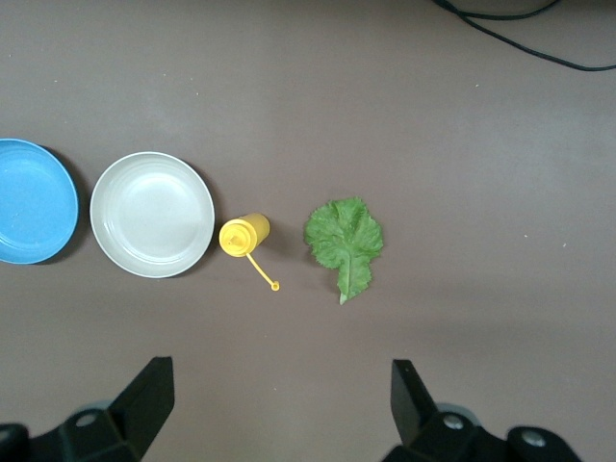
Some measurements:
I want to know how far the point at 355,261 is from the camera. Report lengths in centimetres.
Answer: It's about 59.2 cm away.
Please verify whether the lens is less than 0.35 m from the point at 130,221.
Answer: no
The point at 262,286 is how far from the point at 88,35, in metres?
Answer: Around 0.478 m, point to point.
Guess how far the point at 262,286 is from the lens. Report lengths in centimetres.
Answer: Somewhere near 61.7 cm.
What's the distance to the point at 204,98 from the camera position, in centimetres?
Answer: Roughly 57.9 cm.
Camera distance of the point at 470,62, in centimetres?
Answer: I'd say 56.1 cm.
